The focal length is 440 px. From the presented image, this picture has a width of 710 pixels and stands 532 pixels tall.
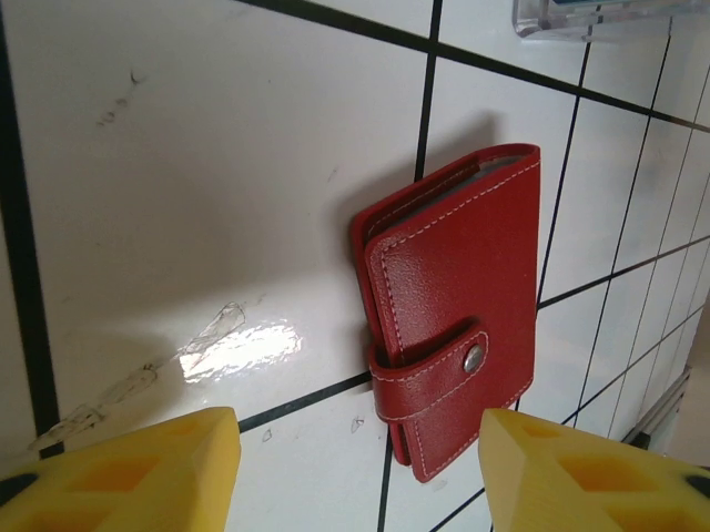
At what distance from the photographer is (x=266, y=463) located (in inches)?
4.87

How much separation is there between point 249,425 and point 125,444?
4.6 centimetres

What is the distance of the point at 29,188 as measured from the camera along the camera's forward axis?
0.236 feet

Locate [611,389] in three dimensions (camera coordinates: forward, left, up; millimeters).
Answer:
(361, -215, -100)

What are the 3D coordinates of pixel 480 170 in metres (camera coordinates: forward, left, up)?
(0.144, -0.042, 0.033)

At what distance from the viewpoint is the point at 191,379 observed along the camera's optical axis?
0.101 m

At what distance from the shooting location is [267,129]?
0.319 feet

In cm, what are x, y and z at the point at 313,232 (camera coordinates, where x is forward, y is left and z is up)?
(11.3, 1.0, 0.9)

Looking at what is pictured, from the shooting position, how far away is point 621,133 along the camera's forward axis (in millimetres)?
234

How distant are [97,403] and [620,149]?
266mm

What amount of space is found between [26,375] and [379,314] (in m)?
0.080

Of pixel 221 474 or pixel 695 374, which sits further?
pixel 695 374

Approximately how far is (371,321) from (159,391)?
0.190 ft

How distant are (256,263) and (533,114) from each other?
0.127 meters

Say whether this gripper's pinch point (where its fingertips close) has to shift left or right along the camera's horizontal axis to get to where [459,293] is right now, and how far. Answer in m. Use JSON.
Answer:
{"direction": "right", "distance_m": 0.032}

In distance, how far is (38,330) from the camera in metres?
0.078

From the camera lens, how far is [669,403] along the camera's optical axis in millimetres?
566

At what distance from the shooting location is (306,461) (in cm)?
13.5

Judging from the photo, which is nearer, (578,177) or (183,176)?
(183,176)

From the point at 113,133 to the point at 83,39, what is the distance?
1.5 cm

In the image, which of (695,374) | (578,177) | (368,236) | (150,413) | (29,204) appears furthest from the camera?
(695,374)

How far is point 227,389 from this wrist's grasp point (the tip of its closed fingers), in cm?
3.6

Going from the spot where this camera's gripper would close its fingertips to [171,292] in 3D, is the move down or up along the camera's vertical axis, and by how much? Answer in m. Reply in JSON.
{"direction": "up", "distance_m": 0.029}

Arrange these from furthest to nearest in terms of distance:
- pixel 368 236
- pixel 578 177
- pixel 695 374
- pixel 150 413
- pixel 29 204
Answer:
pixel 695 374
pixel 578 177
pixel 368 236
pixel 150 413
pixel 29 204

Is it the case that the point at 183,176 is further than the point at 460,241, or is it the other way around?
the point at 460,241

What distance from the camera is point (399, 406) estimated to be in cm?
13.3

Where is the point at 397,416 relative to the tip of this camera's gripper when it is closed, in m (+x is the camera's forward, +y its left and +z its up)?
(0.041, -0.012, -0.011)
